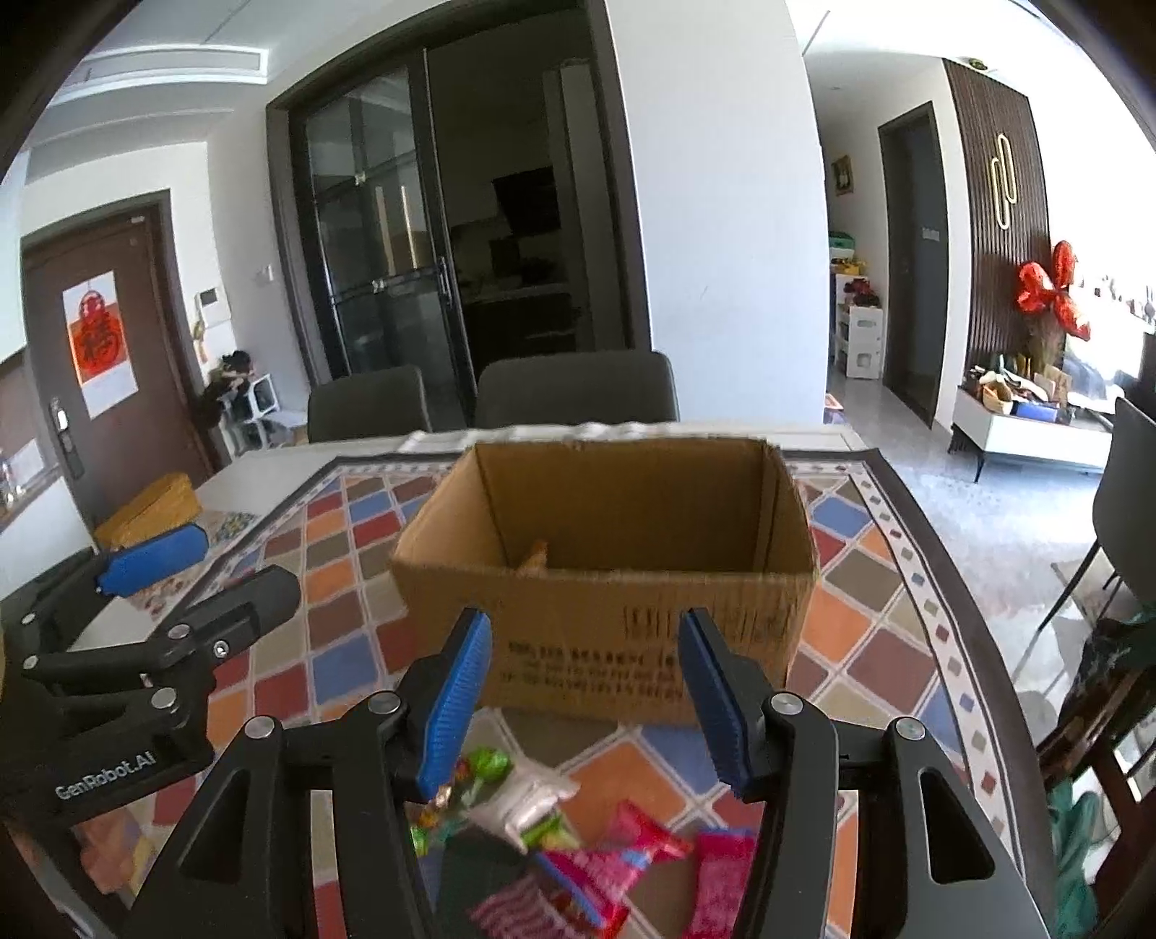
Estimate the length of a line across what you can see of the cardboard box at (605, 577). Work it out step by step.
Real size ~ 19.6 cm
Endpoints: (605, 442), (605, 718)
Size in pixels = 718 - 442 = 276 px
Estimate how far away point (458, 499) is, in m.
0.320
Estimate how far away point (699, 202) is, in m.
1.102
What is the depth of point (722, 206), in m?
1.093
